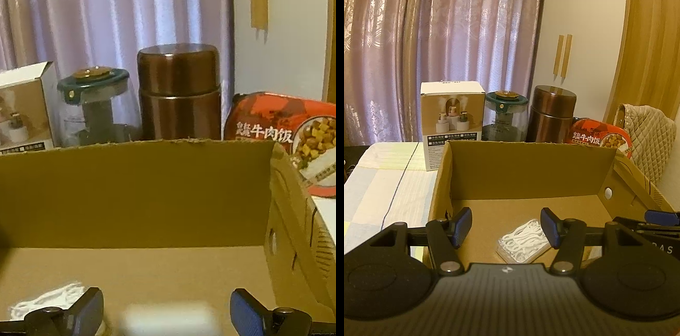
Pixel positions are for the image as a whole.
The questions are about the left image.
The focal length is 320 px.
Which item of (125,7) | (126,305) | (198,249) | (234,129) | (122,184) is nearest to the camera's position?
(126,305)

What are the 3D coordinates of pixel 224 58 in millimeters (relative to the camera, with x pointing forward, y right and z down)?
(1254, 223, -442)

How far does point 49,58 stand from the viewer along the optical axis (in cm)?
124.9

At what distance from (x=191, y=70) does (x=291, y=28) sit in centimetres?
37.0

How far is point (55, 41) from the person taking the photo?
3.976ft

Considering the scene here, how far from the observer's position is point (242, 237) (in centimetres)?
34.1

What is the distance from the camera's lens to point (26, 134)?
0.42 m

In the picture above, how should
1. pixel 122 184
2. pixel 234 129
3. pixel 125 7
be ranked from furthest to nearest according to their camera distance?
pixel 125 7, pixel 234 129, pixel 122 184

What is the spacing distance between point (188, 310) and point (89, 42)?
1223 mm

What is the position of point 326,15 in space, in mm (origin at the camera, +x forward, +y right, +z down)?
(458, 258, -263)

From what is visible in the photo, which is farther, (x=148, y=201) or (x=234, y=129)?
(x=234, y=129)

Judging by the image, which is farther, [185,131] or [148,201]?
[185,131]

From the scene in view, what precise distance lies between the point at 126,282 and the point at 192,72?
0.26 meters

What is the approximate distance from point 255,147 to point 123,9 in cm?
108.9

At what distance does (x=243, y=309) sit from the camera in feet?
0.36

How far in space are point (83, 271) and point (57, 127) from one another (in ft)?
0.69

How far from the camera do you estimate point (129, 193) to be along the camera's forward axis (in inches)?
12.64

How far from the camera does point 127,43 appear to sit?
1.23m

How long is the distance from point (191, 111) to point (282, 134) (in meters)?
0.13

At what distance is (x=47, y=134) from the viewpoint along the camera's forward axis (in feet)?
1.39

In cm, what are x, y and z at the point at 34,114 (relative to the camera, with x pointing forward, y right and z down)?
(40.7, -17.5, -7.4)

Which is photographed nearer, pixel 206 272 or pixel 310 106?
pixel 206 272

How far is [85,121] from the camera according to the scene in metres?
0.43
